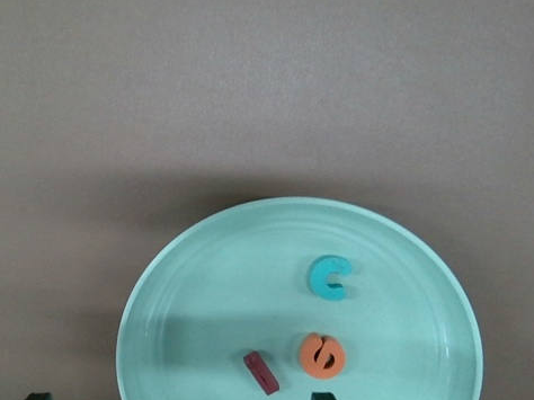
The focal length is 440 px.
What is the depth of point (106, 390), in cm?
27.9
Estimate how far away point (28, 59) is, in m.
0.240
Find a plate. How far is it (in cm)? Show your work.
Pixel: (185, 300)
Endpoints: (117, 382), (474, 314)
Size in the image = sqrt((474 - 117)^2 + (382 - 314)^2) = 363 px
Real size: about 19.3 cm
Distance = focal length * real size / size in the image = 440 * 19.3 / 363 = 23.4 cm
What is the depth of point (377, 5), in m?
0.217
